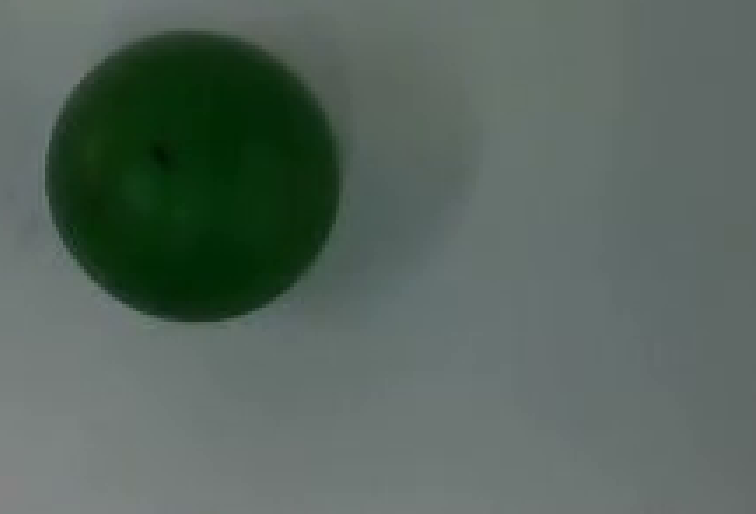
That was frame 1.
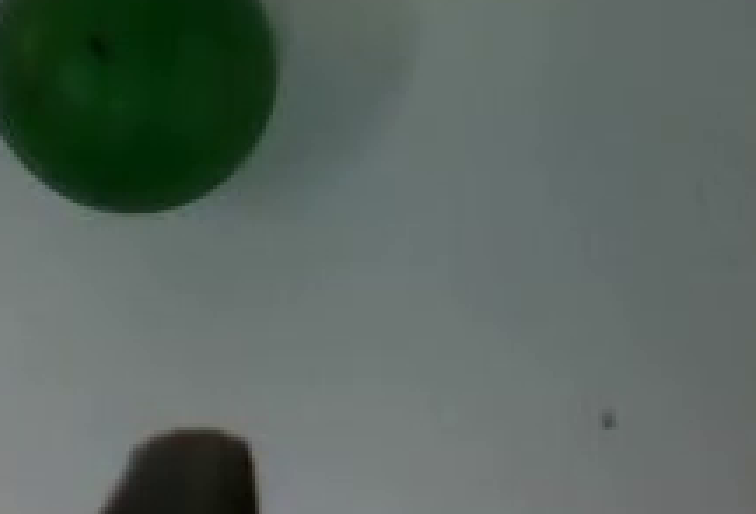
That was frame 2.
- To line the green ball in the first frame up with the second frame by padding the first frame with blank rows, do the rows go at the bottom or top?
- bottom
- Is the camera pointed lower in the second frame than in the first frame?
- yes
